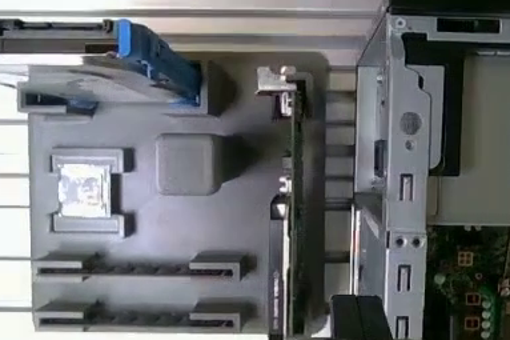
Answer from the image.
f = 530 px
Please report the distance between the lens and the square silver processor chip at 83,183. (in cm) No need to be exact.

Approximately 37 centimetres

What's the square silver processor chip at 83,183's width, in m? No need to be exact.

Approximately 0.04 metres

